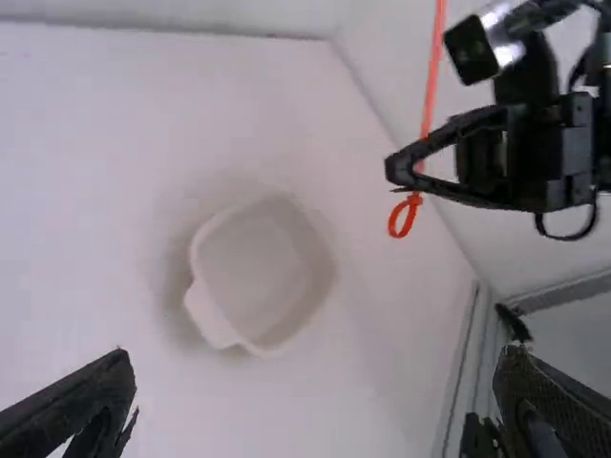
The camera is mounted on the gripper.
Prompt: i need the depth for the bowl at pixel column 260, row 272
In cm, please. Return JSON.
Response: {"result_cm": 41.9}

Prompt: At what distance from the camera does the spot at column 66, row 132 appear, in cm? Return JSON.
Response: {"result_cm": 32.8}

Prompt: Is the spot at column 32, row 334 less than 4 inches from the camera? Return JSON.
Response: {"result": false}

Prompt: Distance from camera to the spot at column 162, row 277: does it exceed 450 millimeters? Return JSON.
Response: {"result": false}

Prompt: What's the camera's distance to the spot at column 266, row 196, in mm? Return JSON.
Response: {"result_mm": 425}

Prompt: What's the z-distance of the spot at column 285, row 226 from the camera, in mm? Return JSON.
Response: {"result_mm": 468}

